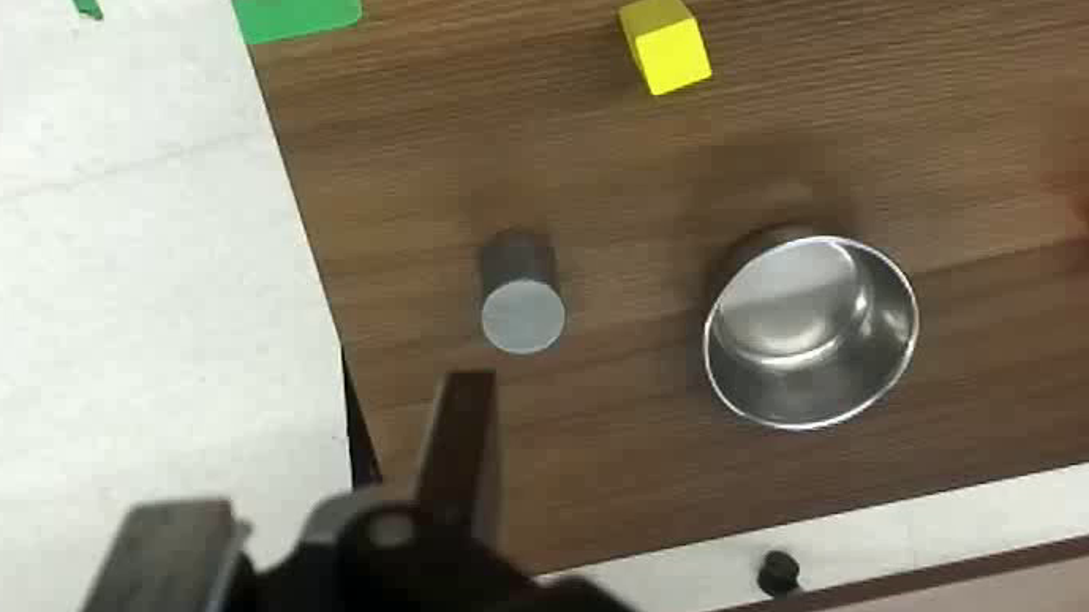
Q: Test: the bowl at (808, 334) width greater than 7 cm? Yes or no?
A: yes
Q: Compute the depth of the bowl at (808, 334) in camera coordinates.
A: From the lens, the bowl at (808, 334) is about 702 mm away.
